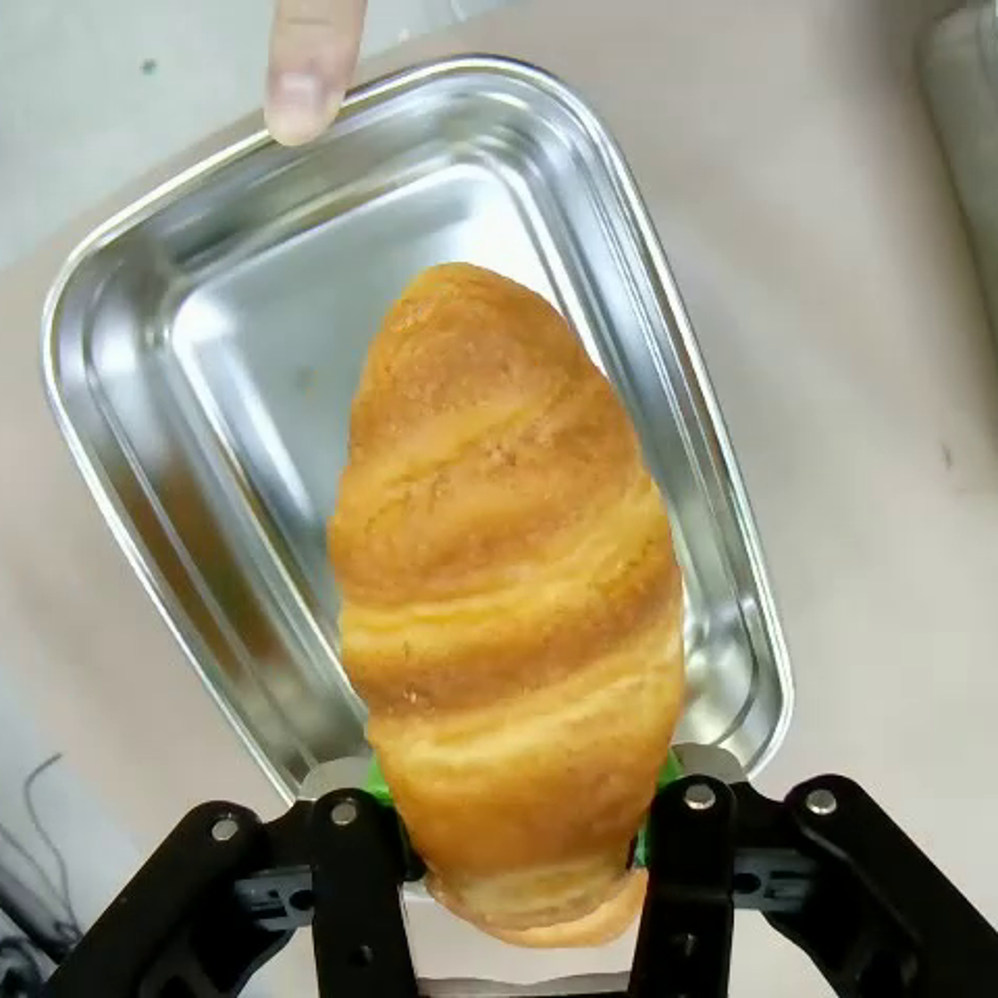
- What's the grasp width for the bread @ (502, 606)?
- 5.1cm
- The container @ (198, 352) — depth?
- 19.2cm
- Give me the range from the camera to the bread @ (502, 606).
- 9.9cm
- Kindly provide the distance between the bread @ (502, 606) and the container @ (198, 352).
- 13.3cm
